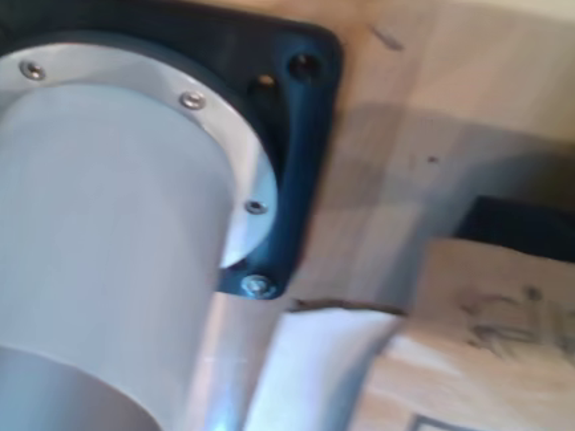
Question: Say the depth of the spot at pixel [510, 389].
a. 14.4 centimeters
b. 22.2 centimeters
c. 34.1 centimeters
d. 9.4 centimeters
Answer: b.

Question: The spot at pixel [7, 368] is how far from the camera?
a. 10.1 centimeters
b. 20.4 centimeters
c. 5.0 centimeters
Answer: b.

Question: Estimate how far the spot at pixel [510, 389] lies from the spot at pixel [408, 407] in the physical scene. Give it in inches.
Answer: 1.1 inches

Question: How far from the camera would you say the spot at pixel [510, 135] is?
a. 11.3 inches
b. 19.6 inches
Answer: a.

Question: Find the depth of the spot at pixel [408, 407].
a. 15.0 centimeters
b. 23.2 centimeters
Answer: b.

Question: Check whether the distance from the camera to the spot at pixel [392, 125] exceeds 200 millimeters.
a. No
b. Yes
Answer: b.

